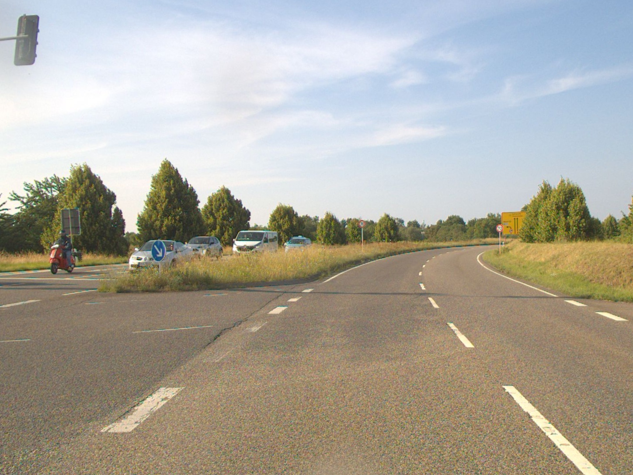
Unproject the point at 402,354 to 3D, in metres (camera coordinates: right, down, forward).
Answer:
(1.17, 1.51, 9.52)

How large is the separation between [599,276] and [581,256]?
4468 mm

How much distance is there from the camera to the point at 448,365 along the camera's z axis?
869 centimetres

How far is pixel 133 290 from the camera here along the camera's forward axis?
64.6 feet

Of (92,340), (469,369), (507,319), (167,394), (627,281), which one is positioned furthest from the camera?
(627,281)

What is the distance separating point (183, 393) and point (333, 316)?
7.79m

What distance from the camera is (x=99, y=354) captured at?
388 inches

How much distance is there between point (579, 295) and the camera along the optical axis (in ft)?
65.4

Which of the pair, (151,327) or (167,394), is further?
(151,327)

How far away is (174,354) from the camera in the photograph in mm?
9672

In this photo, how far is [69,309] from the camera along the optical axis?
15.4 meters

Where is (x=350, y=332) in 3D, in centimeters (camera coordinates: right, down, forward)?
(57, 152, 1188)

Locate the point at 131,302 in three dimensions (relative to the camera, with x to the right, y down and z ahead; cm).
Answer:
(-437, 146, 1704)

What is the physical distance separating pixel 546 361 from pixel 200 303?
387 inches

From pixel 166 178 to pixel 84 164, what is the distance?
14969mm

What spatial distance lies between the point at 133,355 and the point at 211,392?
2.90 metres

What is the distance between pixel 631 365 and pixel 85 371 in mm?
6621

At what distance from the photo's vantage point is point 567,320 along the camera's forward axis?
1370cm

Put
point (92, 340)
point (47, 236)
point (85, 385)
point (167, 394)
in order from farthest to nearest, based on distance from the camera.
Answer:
point (47, 236) → point (92, 340) → point (85, 385) → point (167, 394)

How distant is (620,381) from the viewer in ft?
25.3

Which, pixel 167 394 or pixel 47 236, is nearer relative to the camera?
pixel 167 394

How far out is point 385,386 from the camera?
290 inches

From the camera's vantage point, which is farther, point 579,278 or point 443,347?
point 579,278
